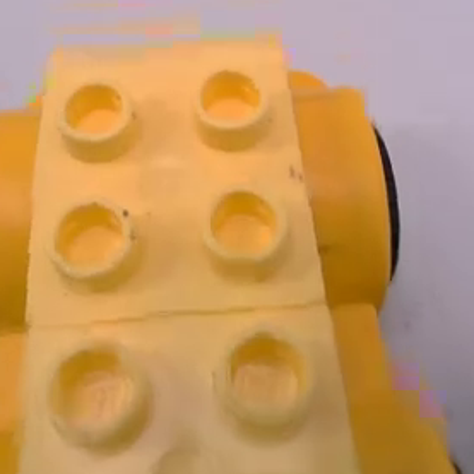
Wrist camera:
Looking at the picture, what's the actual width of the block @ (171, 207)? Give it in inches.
1.2 in.
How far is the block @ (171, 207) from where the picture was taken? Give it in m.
0.076 m.
